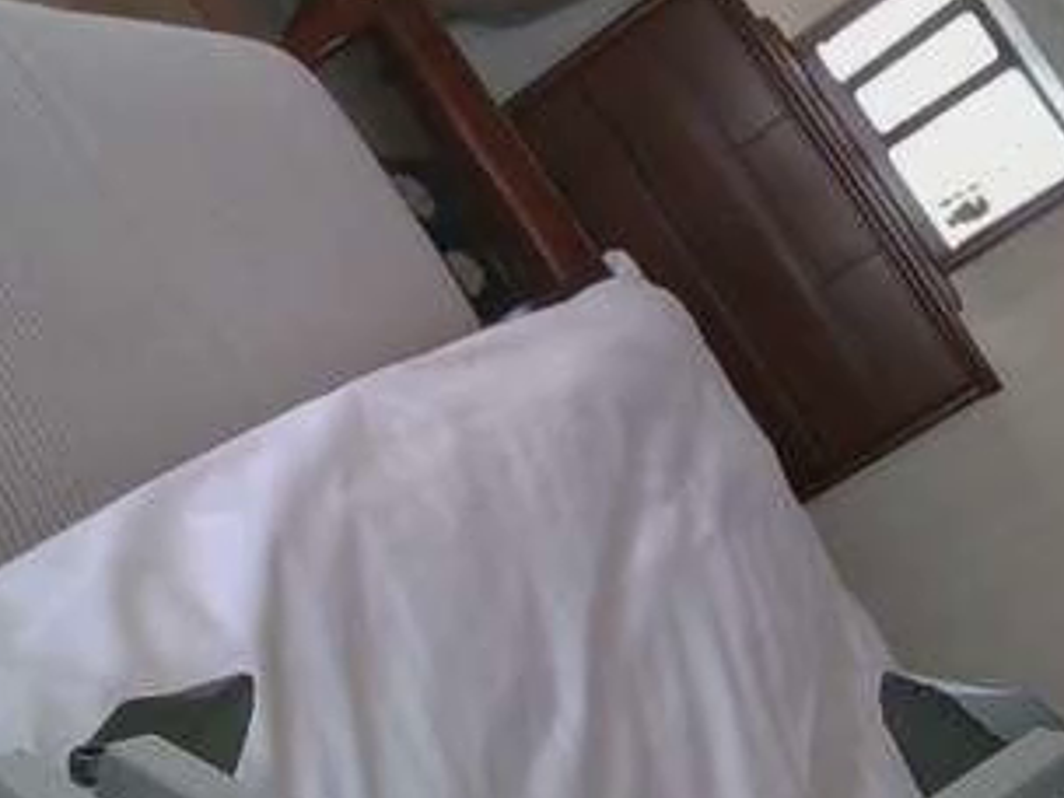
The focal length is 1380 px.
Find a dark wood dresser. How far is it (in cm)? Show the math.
Location: (694, 155)
Edges: (613, 30), (897, 442)
Size in the image = sqrt((897 - 613)^2 + (442 - 30)^2) = 500 px
Physical size ≈ 112.8 cm
Distance = focal length * physical size / size in the image = 1380 * 112.8 / 500 = 311.3 cm
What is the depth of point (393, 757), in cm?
58.6
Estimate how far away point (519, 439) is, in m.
0.989
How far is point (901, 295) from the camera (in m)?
3.050
